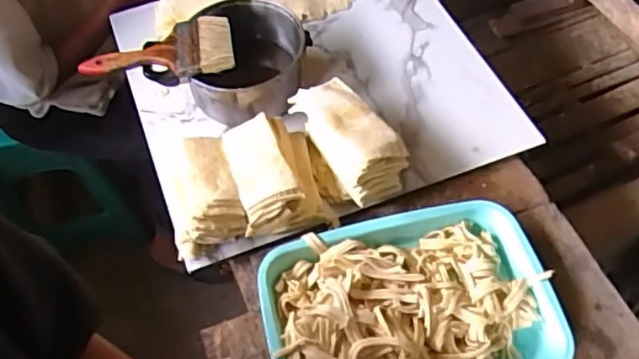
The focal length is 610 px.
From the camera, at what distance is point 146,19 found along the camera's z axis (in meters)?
0.952

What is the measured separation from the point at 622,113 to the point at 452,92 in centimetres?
61.2

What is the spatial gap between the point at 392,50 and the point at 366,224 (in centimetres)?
30.6

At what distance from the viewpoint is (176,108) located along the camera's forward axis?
2.839ft

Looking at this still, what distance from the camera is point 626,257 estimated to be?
3.605 ft

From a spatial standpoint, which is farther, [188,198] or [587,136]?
[587,136]

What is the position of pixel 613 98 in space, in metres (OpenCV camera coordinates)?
(0.628, -0.172, 1.332)

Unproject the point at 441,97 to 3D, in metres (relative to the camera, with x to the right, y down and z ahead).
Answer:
(0.173, -0.116, 0.873)

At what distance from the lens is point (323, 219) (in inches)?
29.08

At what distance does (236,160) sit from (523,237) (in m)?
0.350

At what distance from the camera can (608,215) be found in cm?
101.7

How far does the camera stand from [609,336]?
2.235 ft

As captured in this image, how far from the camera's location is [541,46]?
4.639 ft

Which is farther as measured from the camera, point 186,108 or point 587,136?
point 587,136

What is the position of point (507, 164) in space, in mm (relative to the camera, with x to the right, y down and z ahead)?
(246, -19, 808)

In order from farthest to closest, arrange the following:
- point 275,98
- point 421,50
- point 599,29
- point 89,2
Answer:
point 599,29
point 89,2
point 421,50
point 275,98

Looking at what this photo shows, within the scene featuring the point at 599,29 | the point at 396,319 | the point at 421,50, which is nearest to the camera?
the point at 396,319

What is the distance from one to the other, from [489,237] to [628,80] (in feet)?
2.774

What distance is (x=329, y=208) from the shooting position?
0.753 metres

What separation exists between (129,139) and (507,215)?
2.458 feet

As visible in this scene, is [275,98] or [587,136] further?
[587,136]

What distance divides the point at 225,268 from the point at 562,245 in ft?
3.241

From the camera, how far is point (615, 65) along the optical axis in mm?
1384
